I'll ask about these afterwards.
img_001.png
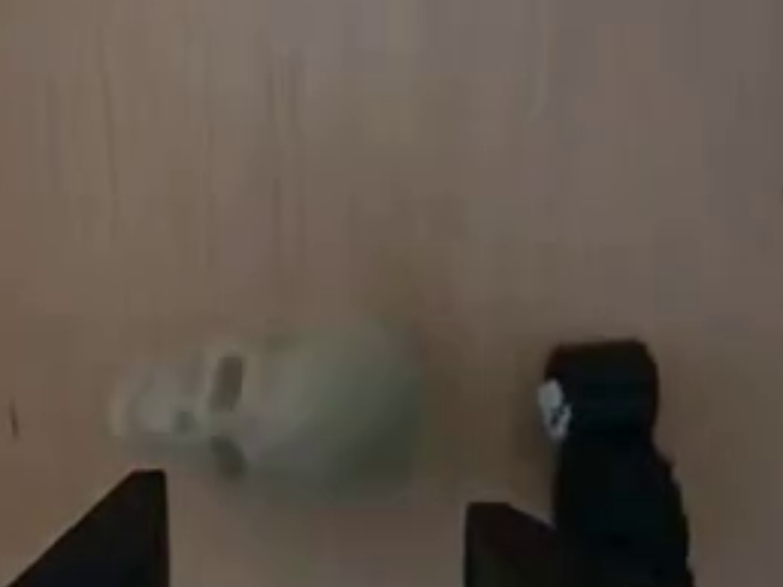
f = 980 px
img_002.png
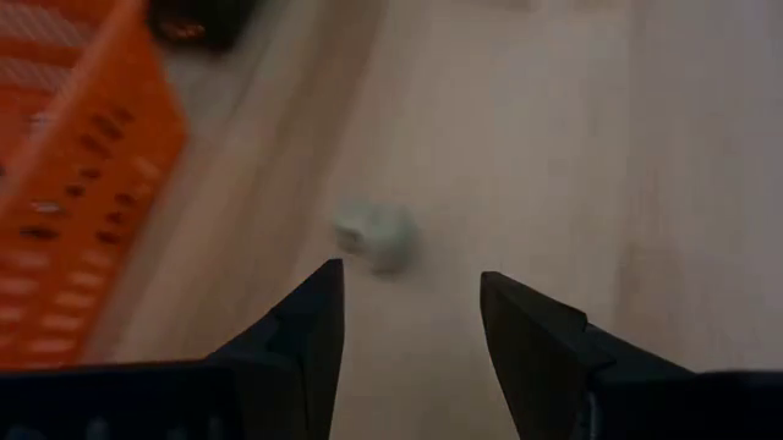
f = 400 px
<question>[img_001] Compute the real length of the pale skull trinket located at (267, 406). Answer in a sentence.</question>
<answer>It comes to about 3.8 centimeters.</answer>
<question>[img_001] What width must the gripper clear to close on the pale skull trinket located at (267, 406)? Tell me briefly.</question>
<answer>1.8 centimeters or so.</answer>
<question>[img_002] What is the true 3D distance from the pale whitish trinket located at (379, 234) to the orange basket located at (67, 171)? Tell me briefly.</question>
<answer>Approximately 9.2 centimeters.</answer>
